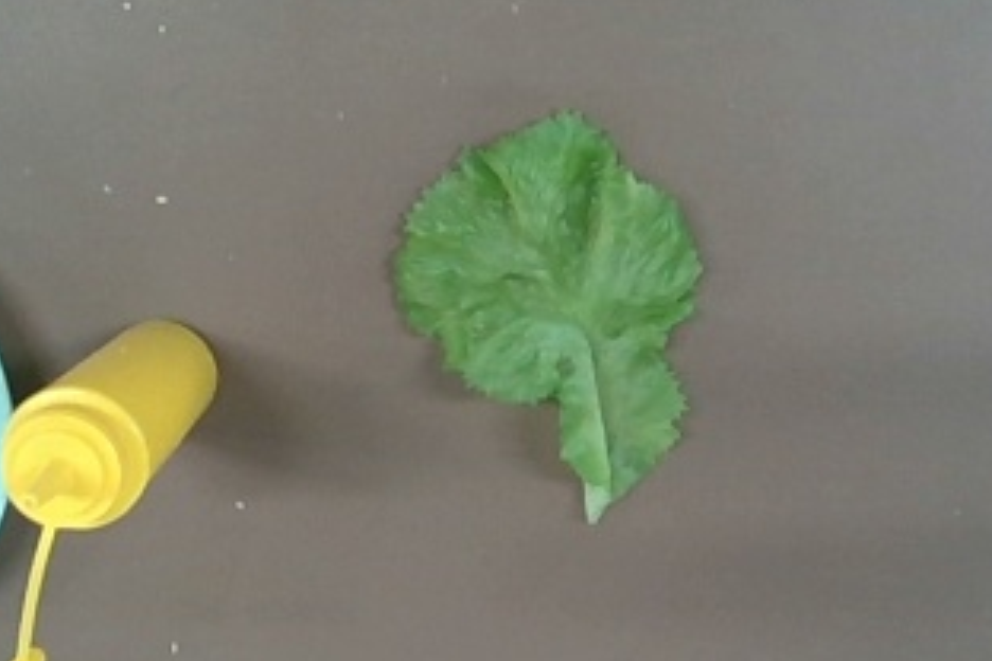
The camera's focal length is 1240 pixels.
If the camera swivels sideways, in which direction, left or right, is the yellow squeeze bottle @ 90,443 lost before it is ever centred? right
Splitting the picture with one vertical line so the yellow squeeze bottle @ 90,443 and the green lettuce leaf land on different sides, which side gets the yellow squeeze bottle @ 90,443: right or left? left
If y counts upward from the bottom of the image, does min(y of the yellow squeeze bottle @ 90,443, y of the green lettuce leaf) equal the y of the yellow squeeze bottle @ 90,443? yes
